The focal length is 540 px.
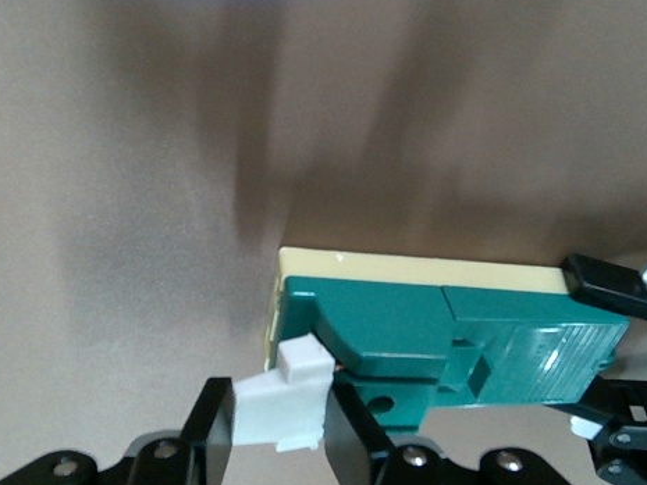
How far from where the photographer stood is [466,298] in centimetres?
17.5

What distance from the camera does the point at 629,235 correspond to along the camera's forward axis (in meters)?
0.199

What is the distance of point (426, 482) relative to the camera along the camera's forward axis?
106 millimetres

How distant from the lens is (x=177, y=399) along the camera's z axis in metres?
0.213

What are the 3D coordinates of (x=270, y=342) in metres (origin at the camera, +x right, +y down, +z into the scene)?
(-0.017, 0.033, 0.180)

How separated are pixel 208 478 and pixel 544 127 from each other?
0.139m

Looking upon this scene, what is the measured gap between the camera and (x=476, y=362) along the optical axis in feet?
0.584

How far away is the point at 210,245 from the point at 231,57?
6.1cm

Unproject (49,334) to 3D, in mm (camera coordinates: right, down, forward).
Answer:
(-95, 32, 186)

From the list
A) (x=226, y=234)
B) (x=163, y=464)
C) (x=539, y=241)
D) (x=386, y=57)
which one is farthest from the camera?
(x=539, y=241)

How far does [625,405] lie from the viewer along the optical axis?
215 mm

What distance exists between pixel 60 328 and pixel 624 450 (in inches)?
8.80

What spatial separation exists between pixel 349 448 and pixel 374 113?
0.299 feet

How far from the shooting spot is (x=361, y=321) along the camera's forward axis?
15.7 centimetres

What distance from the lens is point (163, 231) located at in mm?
169

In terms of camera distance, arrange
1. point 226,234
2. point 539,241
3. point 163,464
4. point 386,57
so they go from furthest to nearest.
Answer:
point 539,241, point 226,234, point 386,57, point 163,464

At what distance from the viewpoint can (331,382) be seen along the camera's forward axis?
0.154 m

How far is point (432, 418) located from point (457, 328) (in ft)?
0.307

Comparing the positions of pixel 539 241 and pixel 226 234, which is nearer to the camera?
pixel 226 234

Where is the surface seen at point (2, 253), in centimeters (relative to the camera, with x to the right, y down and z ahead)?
(-10.0, 0.3, 16.6)

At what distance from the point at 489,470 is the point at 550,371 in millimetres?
90

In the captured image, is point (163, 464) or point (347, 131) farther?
point (347, 131)
